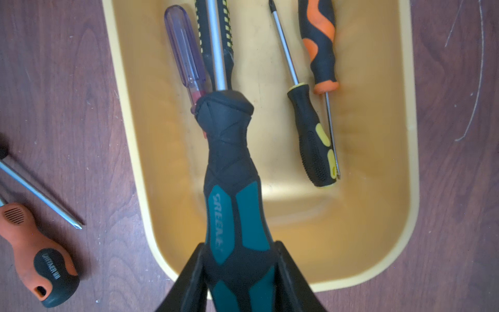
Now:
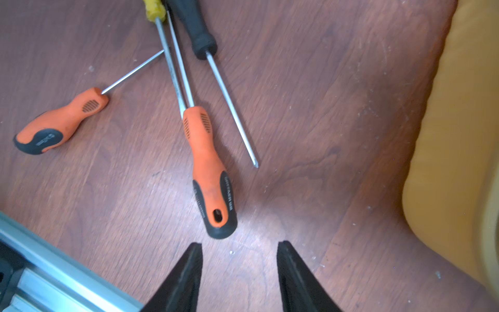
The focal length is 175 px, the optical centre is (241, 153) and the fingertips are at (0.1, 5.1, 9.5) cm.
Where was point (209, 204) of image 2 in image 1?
[28, 285]
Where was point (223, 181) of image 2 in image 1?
[40, 259]
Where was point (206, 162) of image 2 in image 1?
[20, 250]
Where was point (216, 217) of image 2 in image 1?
[42, 291]
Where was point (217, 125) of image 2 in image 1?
[39, 207]
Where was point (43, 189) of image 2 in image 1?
out of view
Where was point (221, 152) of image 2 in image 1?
[48, 229]
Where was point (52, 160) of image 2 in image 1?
out of view
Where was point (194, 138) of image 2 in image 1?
[6, 234]
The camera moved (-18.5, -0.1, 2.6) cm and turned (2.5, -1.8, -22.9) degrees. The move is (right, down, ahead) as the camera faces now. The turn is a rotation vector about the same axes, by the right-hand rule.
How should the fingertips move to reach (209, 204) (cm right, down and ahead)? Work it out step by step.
Match in image 1: (28, 285)
Lens distortion: small
Corrected for the turn = (28, 285) rotated by (-2.5, 1.8, 22.9) degrees = (2, 199)
Disparity in x = 2 - 209 = -207 px
Pixels from centre = 2 - 241 = -239 px
Depth = (focal length · move right - pixels from centre · move ahead) / disparity = (175 · (-18.5) - (-239) · 2.6) / (-207) = (-3237.5 - (-621.4)) / (-207) = -2616.1 / (-207) = 12.6 cm
Right of the camera ≈ -2.3 cm
Down from the camera ≈ 3.4 cm
From the fingertips = (right, down, depth) - fingertips = (-2.3, 3.4, 12.6) - (0.1, 5.1, 9.5) = (-2.4, -1.7, 3.1) cm
Is that point where the fingertips would close? no
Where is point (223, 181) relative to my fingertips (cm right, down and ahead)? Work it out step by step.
Match in image 1: (40, 259)
Lens distortion: small
Corrected for the turn = (40, 259) rotated by (-2.5, 1.8, 22.9) degrees = (23, 180)
Disparity in x = 23 - 223 = -200 px
Pixels from centre = 23 - 241 = -218 px
Depth = (focal length · move right - pixels from centre · move ahead) / disparity = (175 · (-18.5) - (-218) · 2.6) / (-200) = (-3237.5 - (-566.8)) / (-200) = -2670.7 / (-200) = 13.4 cm
Right of the camera = (x - centre x) · depth / focal length = (223 - 241) · 13.4 / 175 = -1.4 cm
Down from the camera = (y - centre y) · depth / focal length = (181 - 153) · 13.4 / 175 = 2.1 cm
From the fingertips = (right, down, depth) - fingertips = (-1.4, 2.1, 13.4) - (0.1, 5.1, 9.5) = (-1.5, -3.0, 3.9) cm
Is that point where the fingertips would close? no
